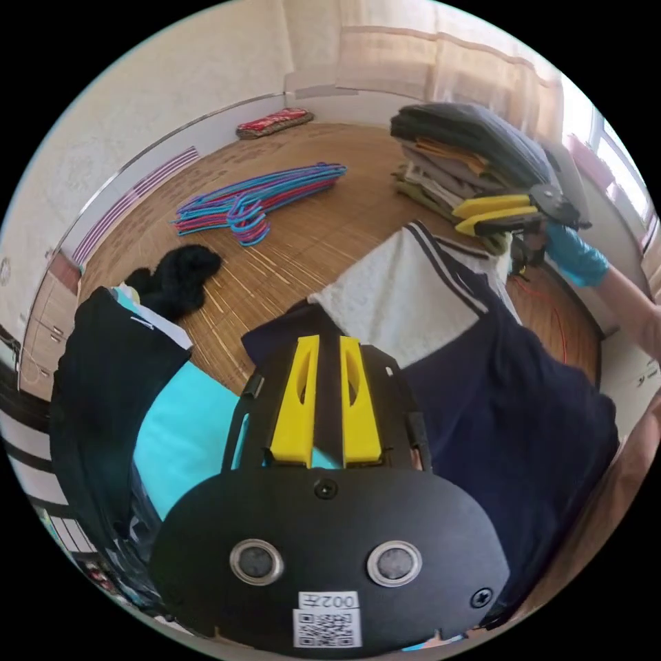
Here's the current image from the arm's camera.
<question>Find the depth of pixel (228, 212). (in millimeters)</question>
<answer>281 millimeters</answer>
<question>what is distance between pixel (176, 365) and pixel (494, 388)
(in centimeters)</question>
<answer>43.6 centimeters</answer>
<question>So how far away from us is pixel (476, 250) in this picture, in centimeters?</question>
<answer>29.5 centimeters</answer>
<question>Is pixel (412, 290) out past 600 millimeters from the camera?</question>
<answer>no</answer>
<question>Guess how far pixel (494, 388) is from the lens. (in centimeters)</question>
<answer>20.7 centimeters</answer>
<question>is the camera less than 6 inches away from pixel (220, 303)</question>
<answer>no</answer>
